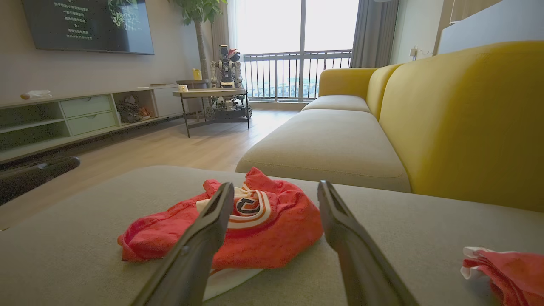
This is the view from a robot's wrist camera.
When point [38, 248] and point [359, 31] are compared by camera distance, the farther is point [359, 31].
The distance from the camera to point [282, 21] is 356.6 cm.
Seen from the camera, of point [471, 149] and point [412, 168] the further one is point [412, 168].
